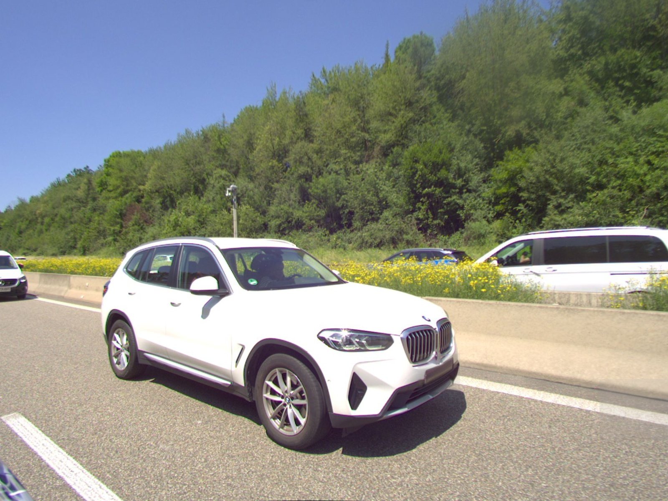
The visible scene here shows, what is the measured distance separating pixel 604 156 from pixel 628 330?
1065 inches

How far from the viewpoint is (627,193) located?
25687mm

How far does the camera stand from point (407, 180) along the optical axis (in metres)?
36.9

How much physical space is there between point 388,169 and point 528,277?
35.3 m

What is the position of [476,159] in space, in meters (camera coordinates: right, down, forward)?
(12.20, -7.55, 36.27)

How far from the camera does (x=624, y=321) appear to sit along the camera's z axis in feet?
14.9

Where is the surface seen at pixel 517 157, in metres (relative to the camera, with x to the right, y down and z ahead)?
(13.76, -6.82, 32.01)

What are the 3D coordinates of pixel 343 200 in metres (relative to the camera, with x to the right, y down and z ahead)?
(1.02, -5.28, 45.15)

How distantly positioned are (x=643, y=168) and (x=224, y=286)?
30858 millimetres

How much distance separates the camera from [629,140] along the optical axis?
89.6 feet

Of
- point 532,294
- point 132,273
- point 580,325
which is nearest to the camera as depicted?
point 580,325

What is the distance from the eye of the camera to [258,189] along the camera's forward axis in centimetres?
5688

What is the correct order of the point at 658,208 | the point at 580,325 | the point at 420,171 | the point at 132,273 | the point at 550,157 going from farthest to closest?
1. the point at 420,171
2. the point at 550,157
3. the point at 658,208
4. the point at 132,273
5. the point at 580,325

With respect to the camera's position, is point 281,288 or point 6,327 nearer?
point 281,288

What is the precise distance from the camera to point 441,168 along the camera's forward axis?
115ft

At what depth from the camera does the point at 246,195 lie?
56894 millimetres

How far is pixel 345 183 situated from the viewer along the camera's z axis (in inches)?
1701

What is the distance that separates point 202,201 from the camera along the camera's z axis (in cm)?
6543

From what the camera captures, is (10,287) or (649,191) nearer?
(10,287)

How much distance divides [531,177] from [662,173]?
22.6 ft

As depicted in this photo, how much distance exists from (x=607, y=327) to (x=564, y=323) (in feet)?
1.32

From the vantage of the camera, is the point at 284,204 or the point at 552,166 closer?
the point at 552,166

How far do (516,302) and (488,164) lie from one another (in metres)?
37.3
